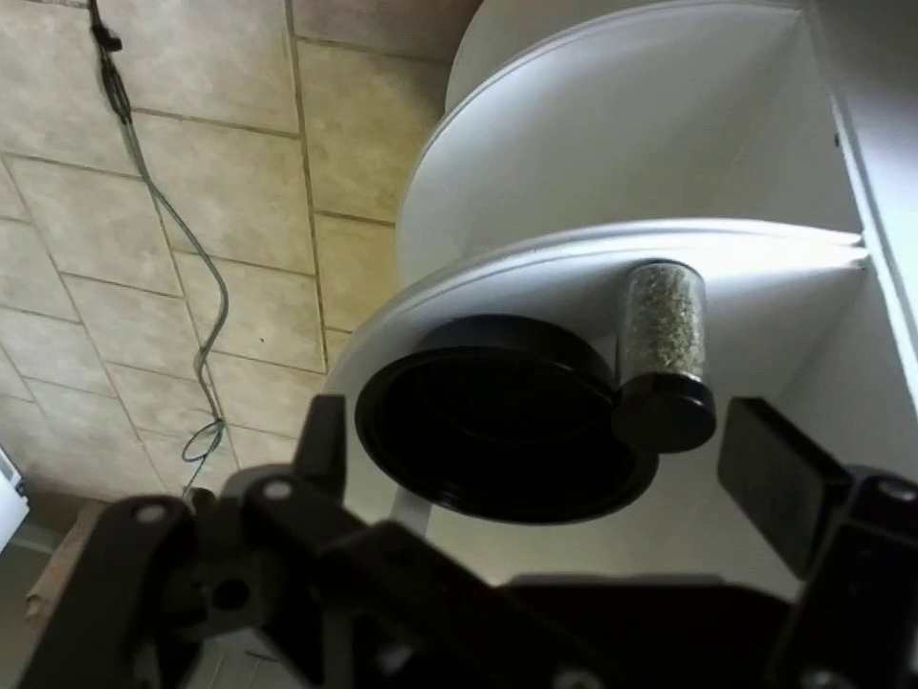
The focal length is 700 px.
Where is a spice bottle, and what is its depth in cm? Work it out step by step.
Pixel: (664, 329)
Edge pixels: (664, 262), (664, 454)
Span in the image = 454 − 262 = 192 px
Physical span ≈ 9.7 cm
Distance from the camera = focal length × physical span / span in the image = 700 × 9.7 / 192 = 35.4 cm
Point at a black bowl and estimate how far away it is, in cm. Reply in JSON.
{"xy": [503, 432], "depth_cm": 49.2}
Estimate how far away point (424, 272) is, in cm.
77.4
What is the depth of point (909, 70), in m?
0.448
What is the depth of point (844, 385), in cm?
33.3
